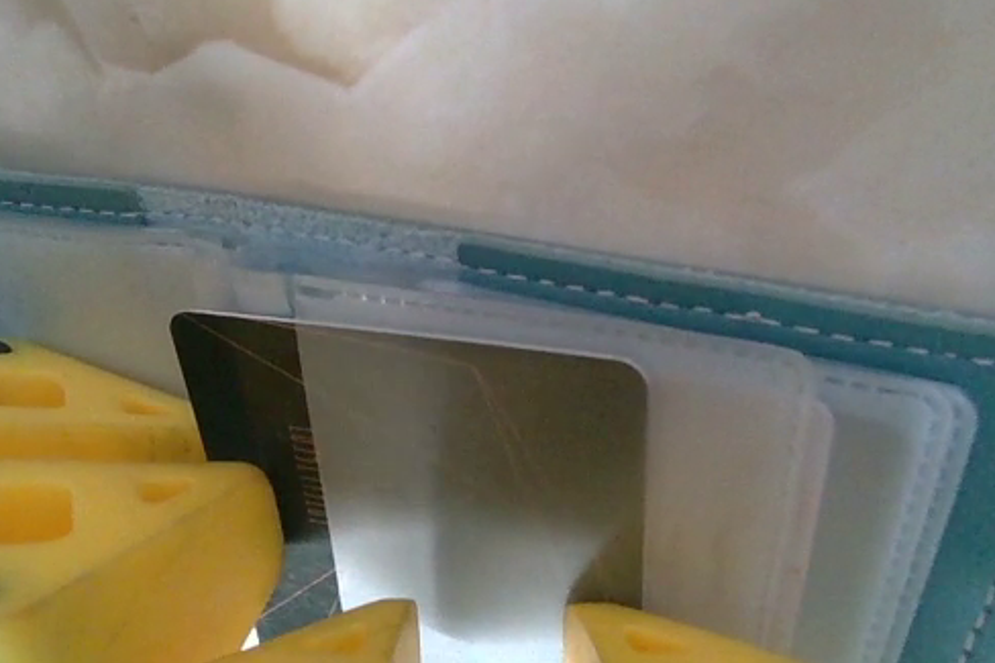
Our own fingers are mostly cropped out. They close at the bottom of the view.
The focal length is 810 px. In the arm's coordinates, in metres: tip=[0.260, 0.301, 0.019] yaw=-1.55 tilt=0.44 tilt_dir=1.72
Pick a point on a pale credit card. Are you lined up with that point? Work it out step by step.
Pale credit card: at (474, 470)
Spot straight below the gripper: (512, 613)
Gap right in the image ≈ -0.005 m
Gap up in the image ≈ 0.020 m
Image right, in the arm's axes = (cos(yaw), sin(yaw)) = (cos(-1.55), sin(-1.55)) = (0.021, -1.000)
Image up, in the arm's axes = (-sin(yaw), cos(yaw)) = (1.000, 0.021)
Move = gap right · image right + gap up · image up = -0.005 · (0.021, -1.000) + 0.020 · (1.000, 0.021) = (0.020, 0.005) m
Target = tip + move = (0.260, 0.301) + (0.020, 0.005) = (0.280, 0.306) m
Length of the move = √(0.020² + 0.005²) = 0.021 m
Lined up (within 0.02 m)? 0.021 ≥ 0.02, so no
